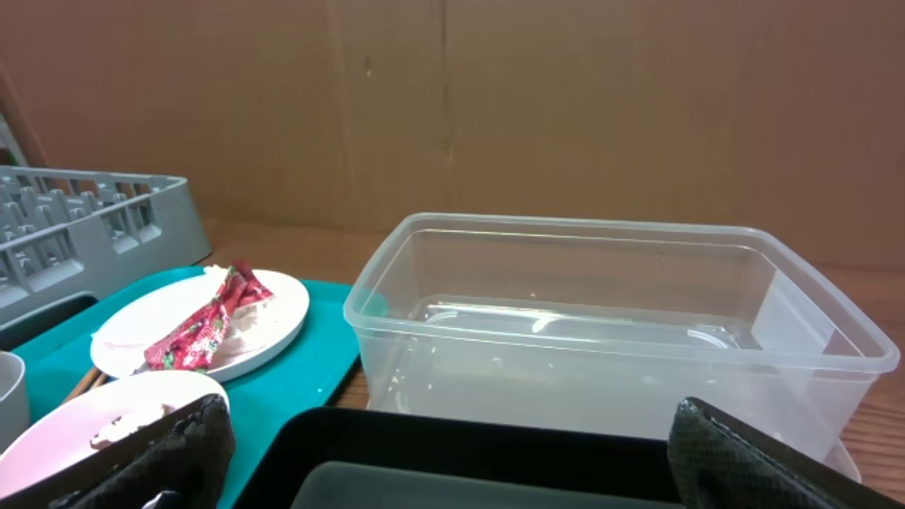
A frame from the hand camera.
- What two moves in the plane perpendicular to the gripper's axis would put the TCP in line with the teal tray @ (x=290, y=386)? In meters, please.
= 0.132 to the left; 0.186 down
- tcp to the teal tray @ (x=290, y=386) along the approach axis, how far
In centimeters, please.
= 22.5
